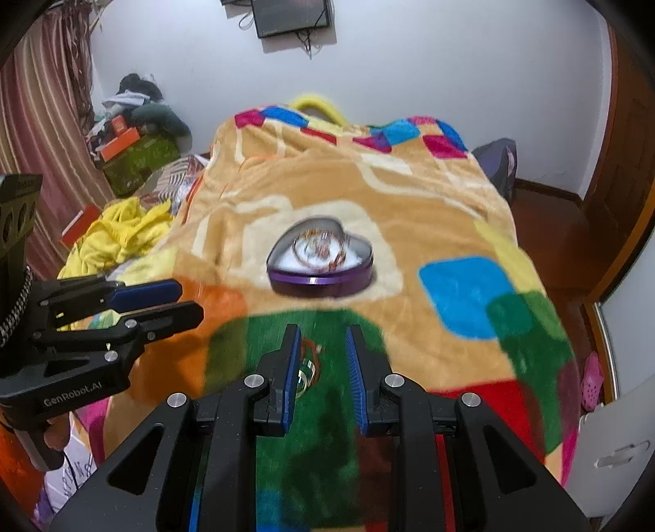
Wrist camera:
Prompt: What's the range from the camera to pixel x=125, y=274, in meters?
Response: Its depth is about 0.307m.

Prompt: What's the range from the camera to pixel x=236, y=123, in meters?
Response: Its depth is about 0.604m.

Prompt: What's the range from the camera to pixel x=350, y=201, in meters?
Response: Its depth is about 0.328m.

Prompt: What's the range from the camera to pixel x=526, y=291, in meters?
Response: Its depth is about 0.205m.

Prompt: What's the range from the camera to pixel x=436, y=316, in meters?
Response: Its depth is about 0.199m.

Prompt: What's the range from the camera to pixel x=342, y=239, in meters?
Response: Its depth is about 0.265m.

